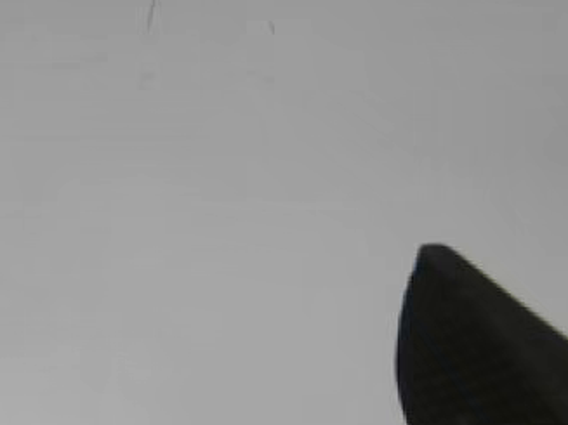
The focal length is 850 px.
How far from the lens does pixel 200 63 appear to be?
17.18 inches

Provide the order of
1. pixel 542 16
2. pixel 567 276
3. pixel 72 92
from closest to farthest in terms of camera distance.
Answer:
1. pixel 567 276
2. pixel 72 92
3. pixel 542 16

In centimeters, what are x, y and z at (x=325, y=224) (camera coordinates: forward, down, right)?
(38.8, 0.5, 1.8)

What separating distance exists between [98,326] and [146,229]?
0.050 m

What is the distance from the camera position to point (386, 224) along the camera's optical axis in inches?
15.36

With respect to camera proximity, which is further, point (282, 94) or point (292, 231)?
point (282, 94)

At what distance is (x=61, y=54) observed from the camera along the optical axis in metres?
0.434

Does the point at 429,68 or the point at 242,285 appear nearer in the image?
the point at 242,285

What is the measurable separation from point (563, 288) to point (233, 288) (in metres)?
0.139

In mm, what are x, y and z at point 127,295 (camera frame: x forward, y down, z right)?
(361, 35, -66)

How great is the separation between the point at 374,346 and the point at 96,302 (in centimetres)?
11.6

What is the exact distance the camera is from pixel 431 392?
11.4 cm

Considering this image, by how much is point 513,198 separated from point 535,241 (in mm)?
23

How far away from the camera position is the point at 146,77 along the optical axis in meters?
0.429

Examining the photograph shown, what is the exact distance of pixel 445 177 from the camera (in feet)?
1.332

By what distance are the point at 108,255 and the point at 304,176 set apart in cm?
9.9

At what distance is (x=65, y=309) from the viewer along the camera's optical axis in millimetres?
355

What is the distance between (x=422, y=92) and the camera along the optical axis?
434 millimetres

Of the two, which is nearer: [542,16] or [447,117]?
[447,117]

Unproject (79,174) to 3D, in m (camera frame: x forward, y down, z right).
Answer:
(0.393, -0.018, -0.096)

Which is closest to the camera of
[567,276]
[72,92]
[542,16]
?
[567,276]

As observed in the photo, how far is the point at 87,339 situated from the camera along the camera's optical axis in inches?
13.73

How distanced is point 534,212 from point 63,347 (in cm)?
21.5
